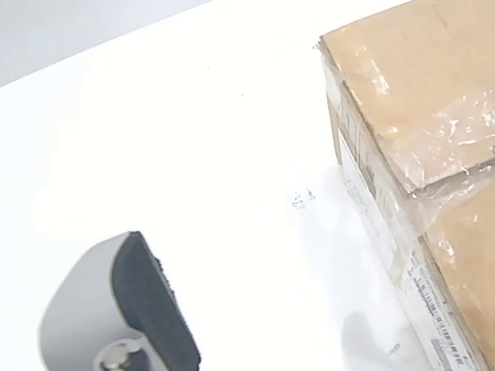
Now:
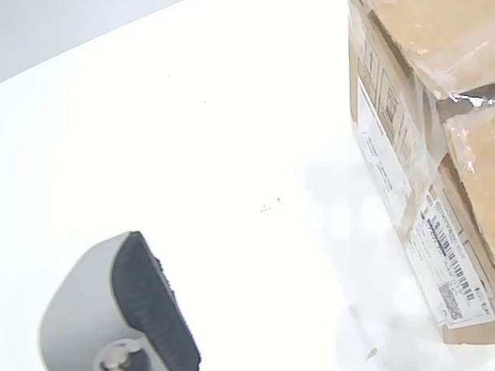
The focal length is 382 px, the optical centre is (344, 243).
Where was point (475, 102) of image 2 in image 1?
moved
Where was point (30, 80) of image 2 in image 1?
[74, 67]
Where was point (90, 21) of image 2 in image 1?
[125, 14]
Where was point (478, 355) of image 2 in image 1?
hidden
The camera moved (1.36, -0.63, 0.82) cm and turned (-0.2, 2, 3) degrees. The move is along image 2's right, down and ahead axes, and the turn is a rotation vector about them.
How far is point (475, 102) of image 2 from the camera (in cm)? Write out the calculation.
Same point in image 1: it moved, so can't triangulate
Estimated depth ~ 20.3 cm
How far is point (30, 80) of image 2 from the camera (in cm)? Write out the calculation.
Same point in image 1: (74, 67)
Lens distortion: too large to triangulate
Estimated depth ~ 41.1 cm
